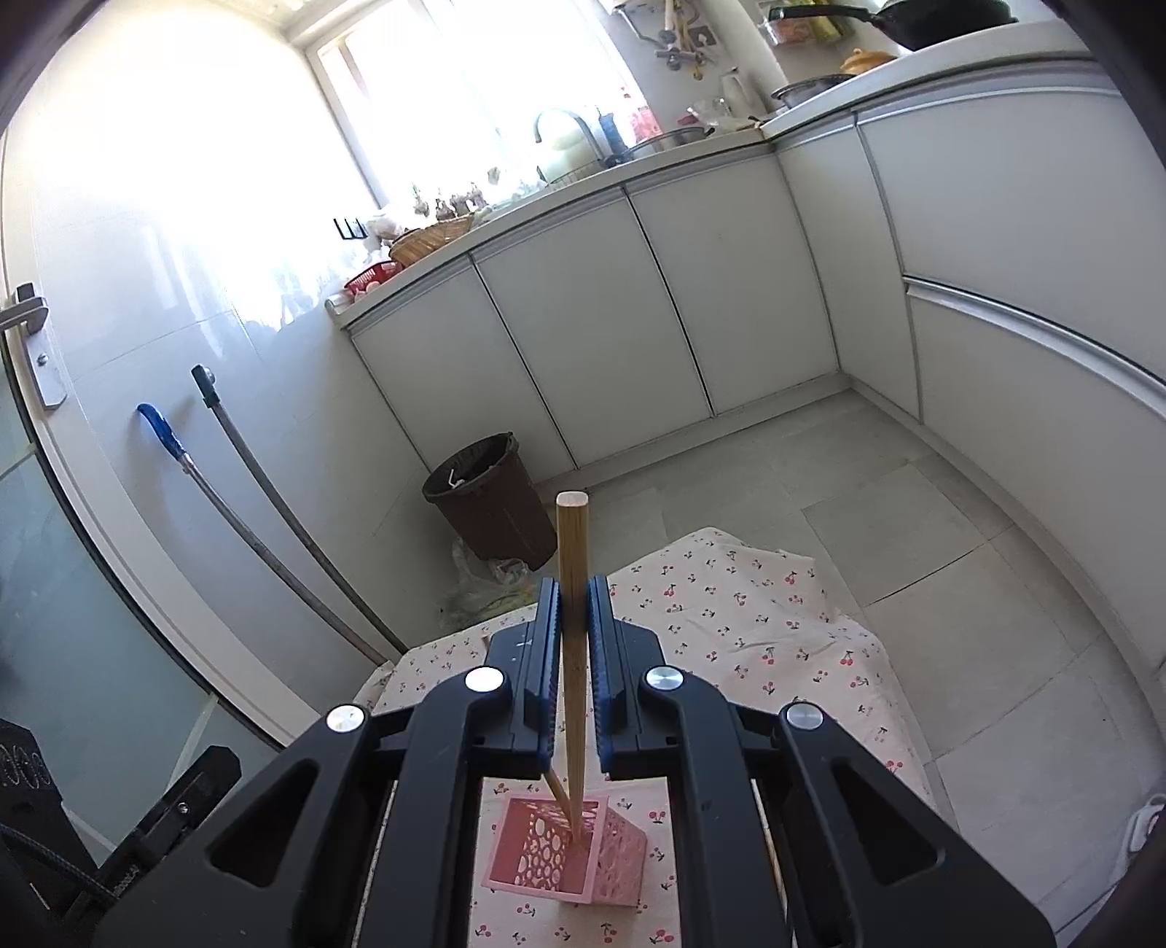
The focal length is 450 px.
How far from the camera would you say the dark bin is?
101.1 centimeters, roughly.

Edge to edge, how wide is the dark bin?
The dark bin: about 21.8 centimeters.

